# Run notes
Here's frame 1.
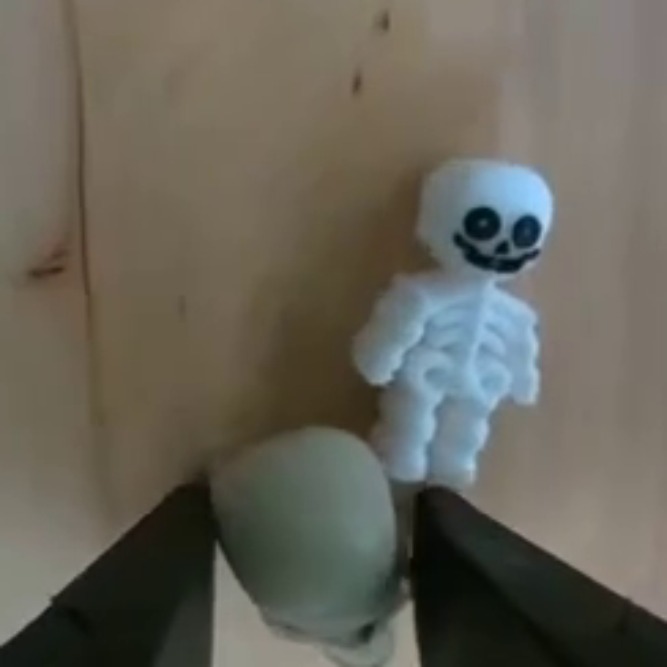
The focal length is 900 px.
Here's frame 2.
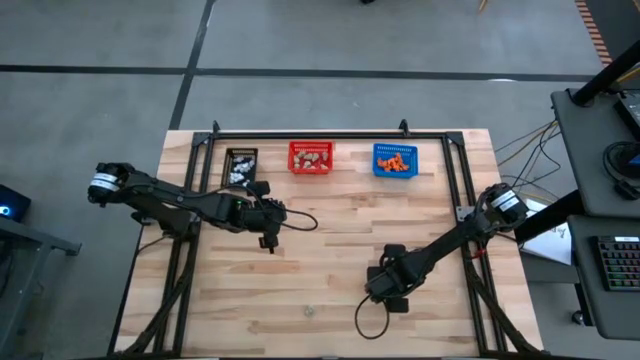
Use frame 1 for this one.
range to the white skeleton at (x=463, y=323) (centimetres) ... 9.1
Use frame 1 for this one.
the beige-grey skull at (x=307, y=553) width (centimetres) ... 1.8
